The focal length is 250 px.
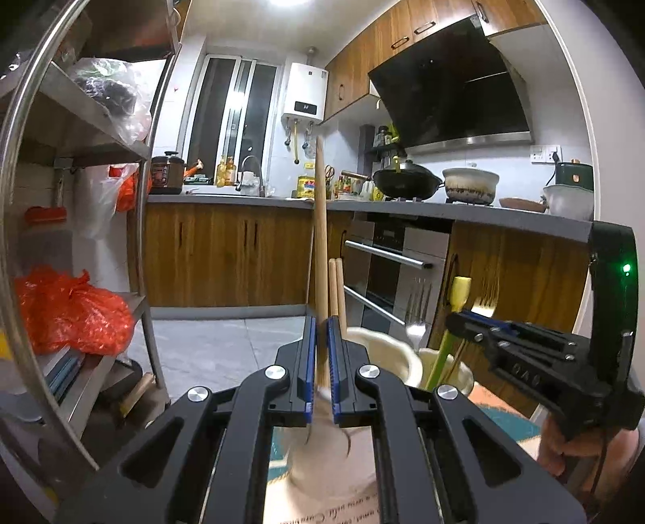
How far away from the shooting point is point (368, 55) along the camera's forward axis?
47.67 inches

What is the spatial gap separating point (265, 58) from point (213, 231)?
1843 millimetres

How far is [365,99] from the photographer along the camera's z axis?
1.37 metres

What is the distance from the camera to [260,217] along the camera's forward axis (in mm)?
1473

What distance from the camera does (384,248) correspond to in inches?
36.91

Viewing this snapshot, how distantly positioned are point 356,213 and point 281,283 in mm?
733

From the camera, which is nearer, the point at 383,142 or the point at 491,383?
the point at 491,383

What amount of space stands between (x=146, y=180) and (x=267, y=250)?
1011 millimetres

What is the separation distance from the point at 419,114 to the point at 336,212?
776 millimetres

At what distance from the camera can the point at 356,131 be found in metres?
1.89

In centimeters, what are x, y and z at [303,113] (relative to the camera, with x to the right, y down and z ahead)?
(-13.0, -125.2, 178.1)

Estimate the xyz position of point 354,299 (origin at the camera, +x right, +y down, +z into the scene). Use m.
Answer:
(0.162, 0.164, 1.138)

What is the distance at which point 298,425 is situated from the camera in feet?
0.23

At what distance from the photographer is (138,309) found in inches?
20.89

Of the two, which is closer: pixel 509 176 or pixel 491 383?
pixel 491 383

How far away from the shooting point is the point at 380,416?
0.204 ft

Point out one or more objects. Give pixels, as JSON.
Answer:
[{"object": "chopstick", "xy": [321, 250]}]

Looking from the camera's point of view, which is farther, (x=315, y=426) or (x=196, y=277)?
(x=196, y=277)
